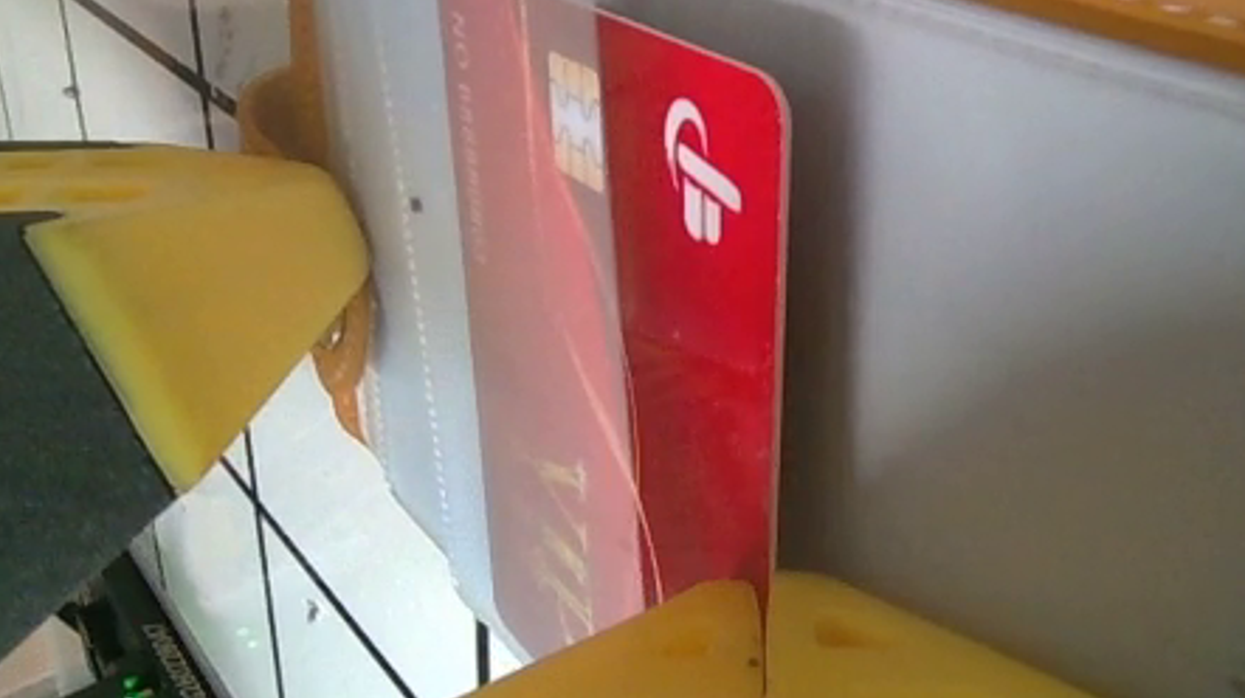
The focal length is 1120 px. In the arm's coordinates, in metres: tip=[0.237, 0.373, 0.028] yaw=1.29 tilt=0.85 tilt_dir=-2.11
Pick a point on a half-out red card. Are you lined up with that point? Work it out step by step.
Half-out red card: at (657, 358)
Where the gripper would land if lowered straight down: (846, 594)
Gap right in the image ≈ -0.013 m
Gap up in the image ≈ 0.022 m
Image right, in the arm's axes = (cos(yaw), sin(yaw)) = (cos(1.29), sin(1.29)) = (0.277, 0.961)
Image up, in the arm's axes = (-sin(yaw), cos(yaw)) = (-0.961, 0.277)
Move = gap right × image right + gap up × image up = -0.013 × (0.277, 0.961) + 0.022 × (-0.961, 0.277) = (-0.025, -0.006) m
Goal = tip + move = (0.237, 0.373) + (-0.025, -0.006) = (0.212, 0.367) m
Distance to move = √((-0.025)² + (-0.006)²) = 0.026 m
Lined up (within 0.02 m)? 0.026 ≥ 0.02, so no
